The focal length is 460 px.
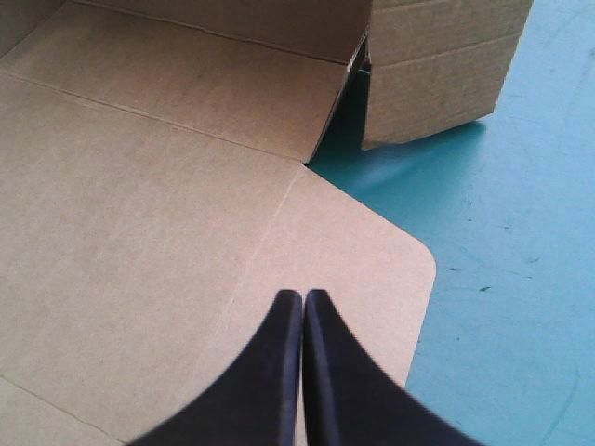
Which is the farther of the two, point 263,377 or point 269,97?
point 269,97

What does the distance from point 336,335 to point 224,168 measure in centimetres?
22.0

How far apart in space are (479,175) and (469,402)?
134 mm

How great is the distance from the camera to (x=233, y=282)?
0.258 m

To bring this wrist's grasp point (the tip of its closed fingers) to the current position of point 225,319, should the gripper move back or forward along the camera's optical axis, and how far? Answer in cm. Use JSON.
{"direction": "forward", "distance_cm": 12.5}

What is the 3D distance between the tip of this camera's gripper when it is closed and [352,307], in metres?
0.130

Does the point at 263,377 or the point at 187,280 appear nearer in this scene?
the point at 263,377

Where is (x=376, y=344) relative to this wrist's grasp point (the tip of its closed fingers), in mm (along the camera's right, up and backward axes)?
(40, -41, -113)

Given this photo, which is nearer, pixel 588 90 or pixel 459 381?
pixel 459 381

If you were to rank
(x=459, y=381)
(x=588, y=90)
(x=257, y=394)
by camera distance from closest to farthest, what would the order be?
1. (x=257, y=394)
2. (x=459, y=381)
3. (x=588, y=90)

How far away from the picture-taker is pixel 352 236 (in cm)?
26.9

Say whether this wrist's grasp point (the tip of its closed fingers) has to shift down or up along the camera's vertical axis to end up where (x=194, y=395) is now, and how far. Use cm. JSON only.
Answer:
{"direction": "down", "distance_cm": 6.4}

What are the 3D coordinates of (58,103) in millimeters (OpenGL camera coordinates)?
(-176, 72, -342)

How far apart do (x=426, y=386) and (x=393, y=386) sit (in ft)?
0.542

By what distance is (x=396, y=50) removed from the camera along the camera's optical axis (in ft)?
0.765

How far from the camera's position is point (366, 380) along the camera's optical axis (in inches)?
3.07

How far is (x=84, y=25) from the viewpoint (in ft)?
1.274

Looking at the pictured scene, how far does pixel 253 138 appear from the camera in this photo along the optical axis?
31.2cm

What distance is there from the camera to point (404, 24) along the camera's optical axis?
0.223m

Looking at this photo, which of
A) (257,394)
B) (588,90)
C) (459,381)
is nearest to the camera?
(257,394)

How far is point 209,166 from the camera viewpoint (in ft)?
0.989

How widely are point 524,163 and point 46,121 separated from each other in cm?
32.6

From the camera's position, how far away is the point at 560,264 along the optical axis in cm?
25.3

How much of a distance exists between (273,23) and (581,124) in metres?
0.224

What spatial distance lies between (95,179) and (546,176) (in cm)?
28.4

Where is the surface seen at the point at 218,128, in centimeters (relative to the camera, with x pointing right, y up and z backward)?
(-5.4, 5.1, -31.9)

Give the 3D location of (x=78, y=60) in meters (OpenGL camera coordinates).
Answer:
(-0.172, 0.111, -0.365)
